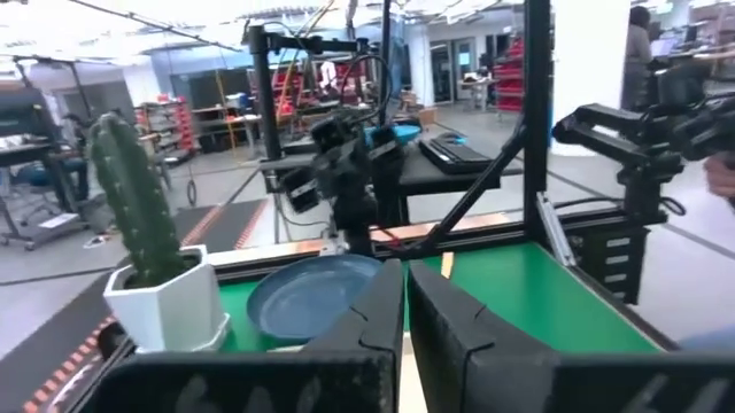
Which is nearer to the camera, would you say: the spot at pixel (122, 301) or the spot at pixel (368, 339)? Answer in JSON.
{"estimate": "spot at pixel (368, 339)"}

need distance the spot at pixel (360, 374) to the spot at pixel (581, 349)
Answer in cm. Answer in JSON.
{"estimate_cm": 61.2}

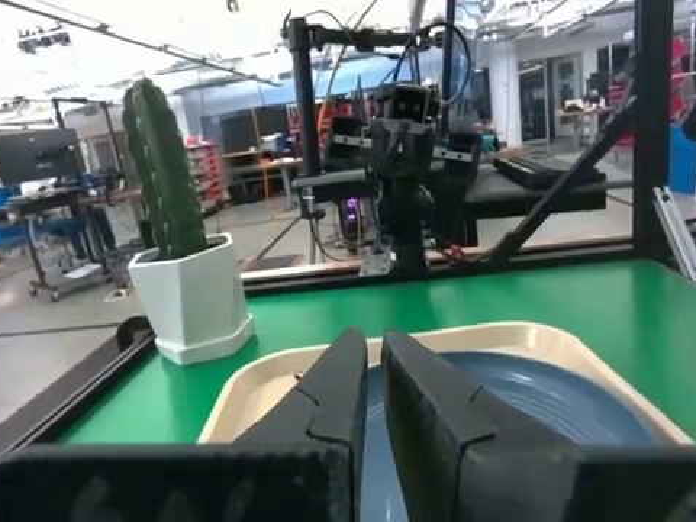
Which is nearer to the camera, would you say: the spot at pixel (144, 177) or the spot at pixel (293, 28)? Answer in JSON.
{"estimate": "spot at pixel (144, 177)"}

need distance the spot at pixel (415, 405) to the spot at pixel (521, 267)
Answer in cm. Answer in JSON.
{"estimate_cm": 78.4}

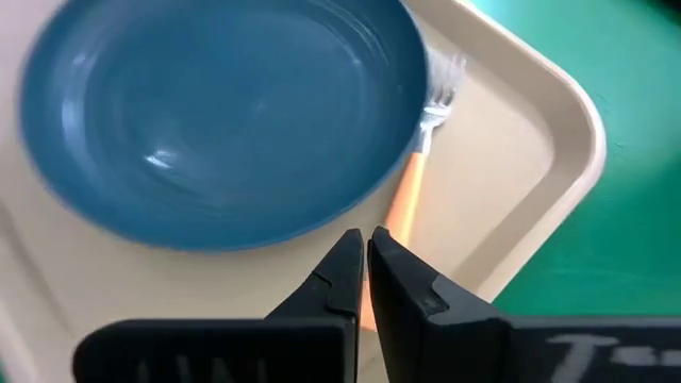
need distance the spot at pixel (150, 94) to the spot at pixel (615, 132)
Answer in cm. Answer in JSON.
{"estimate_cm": 33.5}

